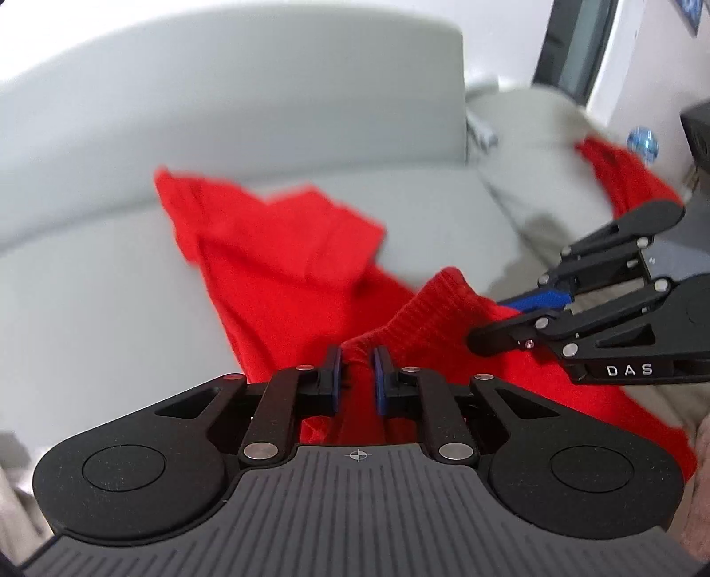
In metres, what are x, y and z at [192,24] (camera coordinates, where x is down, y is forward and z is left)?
(-0.340, 0.291, 0.226)

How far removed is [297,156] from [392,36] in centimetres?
23.9

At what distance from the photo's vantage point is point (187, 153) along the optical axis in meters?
0.363

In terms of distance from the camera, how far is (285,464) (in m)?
0.058

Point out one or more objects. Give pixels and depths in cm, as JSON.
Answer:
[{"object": "pale grey sofa", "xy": [111, 275], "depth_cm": 26.1}, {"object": "red knitted garment", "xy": [284, 249], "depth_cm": 26.9}]

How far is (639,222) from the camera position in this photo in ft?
0.499

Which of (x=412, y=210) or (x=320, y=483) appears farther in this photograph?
(x=412, y=210)

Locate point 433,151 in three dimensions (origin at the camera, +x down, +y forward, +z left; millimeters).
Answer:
(-207, 489, -110)

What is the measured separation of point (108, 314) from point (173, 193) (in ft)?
0.473

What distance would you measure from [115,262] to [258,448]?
1.059 ft

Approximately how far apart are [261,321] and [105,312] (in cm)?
15.5

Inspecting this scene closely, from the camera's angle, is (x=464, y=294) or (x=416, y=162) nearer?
(x=464, y=294)

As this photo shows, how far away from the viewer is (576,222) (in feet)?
1.166

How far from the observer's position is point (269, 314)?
24.5 centimetres

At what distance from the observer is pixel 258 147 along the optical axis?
0.396m

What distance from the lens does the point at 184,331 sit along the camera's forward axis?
23.0cm

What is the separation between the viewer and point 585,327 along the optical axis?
128mm

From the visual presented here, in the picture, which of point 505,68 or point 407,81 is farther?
point 505,68
